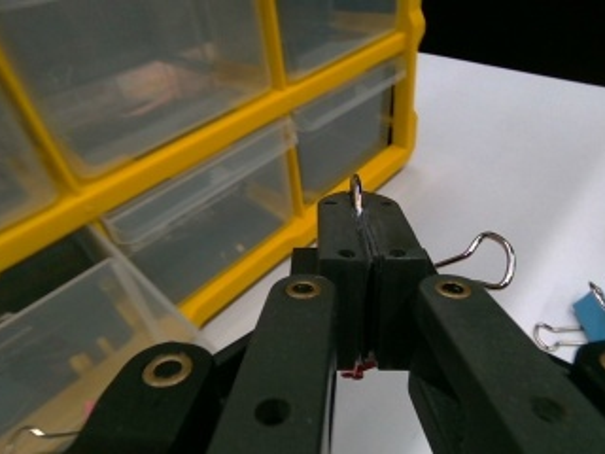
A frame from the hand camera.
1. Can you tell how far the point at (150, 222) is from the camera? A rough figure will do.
20 centimetres
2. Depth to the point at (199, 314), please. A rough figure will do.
25 centimetres
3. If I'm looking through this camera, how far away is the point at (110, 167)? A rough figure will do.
19 centimetres
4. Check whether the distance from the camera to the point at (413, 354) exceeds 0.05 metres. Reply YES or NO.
YES
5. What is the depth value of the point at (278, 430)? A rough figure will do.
5 centimetres
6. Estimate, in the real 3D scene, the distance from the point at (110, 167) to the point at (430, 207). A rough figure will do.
24 centimetres
